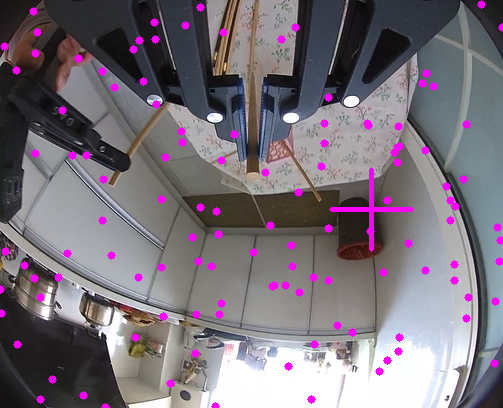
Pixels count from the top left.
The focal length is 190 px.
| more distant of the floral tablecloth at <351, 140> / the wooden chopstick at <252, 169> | The floral tablecloth. |
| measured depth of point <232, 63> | 344mm. |
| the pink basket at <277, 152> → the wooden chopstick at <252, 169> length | 344mm. |
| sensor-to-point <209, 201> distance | 1272mm. |
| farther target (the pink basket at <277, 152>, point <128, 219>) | Point <128, 219>. |
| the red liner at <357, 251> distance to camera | 1005mm. |
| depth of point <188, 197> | 1272mm. |
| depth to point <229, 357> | 1324mm. |
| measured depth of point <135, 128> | 830mm. |
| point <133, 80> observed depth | 51mm. |
